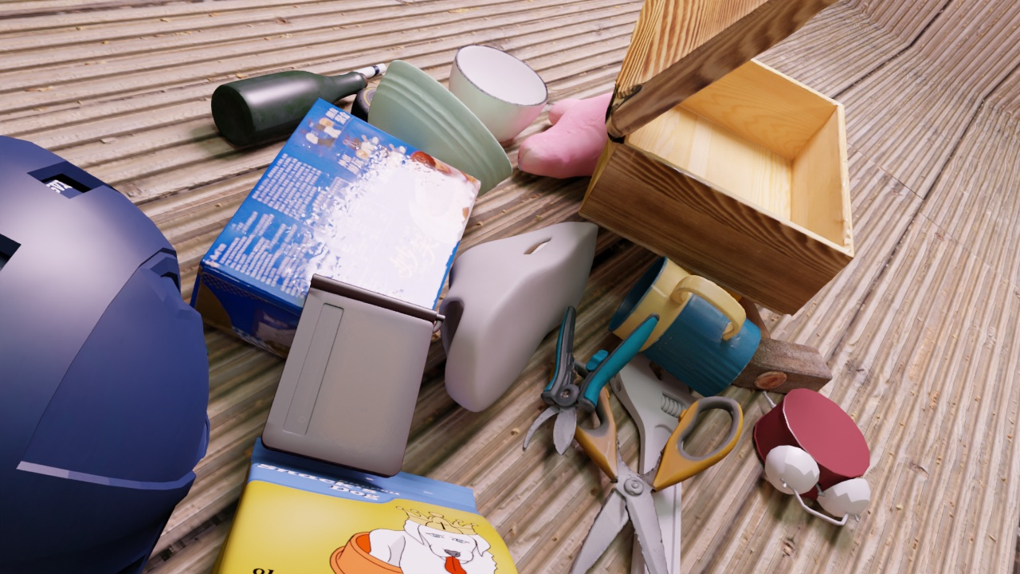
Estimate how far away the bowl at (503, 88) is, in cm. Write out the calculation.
Edges: (460, 48), (531, 123)
Real size ≈ 11.9 cm
Apparent size = √((531 − 460)² + (123 − 48)²) = 103 px
Focal length ≈ 730 px
Distance = focal length × real size / apparent size = 730 × 11.9 / 103 = 84.3 cm
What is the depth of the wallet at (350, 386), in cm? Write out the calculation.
Edges: (380, 294), (328, 463)
Real size ≈ 11.3 cm
Apparent size = √((380 − 328)² + (463 − 294)²) = 177 px
Distance = focal length × real size / apparent size = 730 × 11.3 / 177 = 46.6 cm
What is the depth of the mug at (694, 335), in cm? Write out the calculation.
Edges: (631, 287), (746, 367)
Real size ≈ 12.1 cm
Apparent size = √((746 − 631)² + (367 − 287)²) = 140 px
Distance = focal length × real size / apparent size = 730 × 12.1 / 140 = 63.1 cm
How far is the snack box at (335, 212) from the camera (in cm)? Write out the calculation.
Edges: (390, 135), (278, 355)
Real size ≈ 19.2 cm
Apparent size = √((390 − 278)² + (355 − 135)²) = 247 px
Distance = focal length × real size / apparent size = 730 × 19.2 / 247 = 56.7 cm
